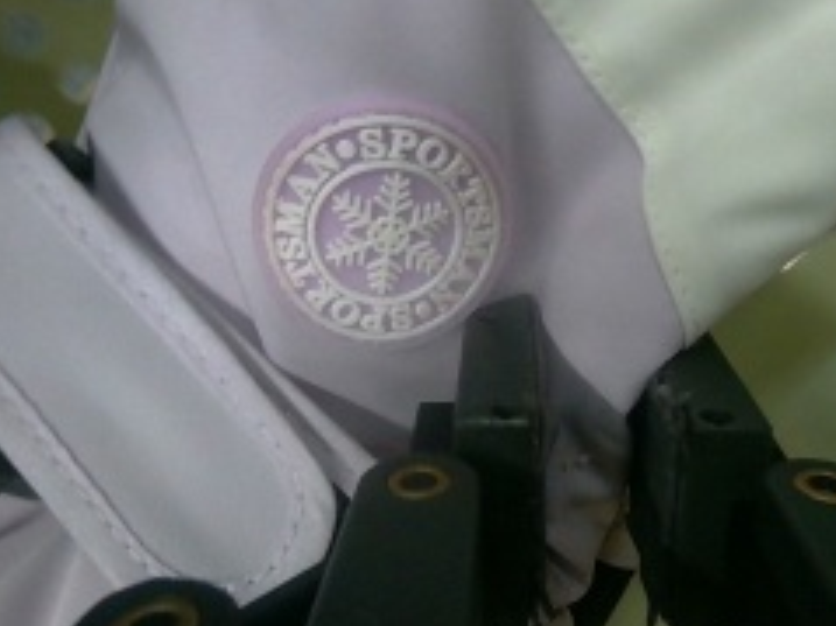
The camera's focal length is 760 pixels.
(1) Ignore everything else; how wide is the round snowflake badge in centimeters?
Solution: ~2.5 cm.
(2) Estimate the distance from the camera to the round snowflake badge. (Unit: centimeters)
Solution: ~8.0 cm.
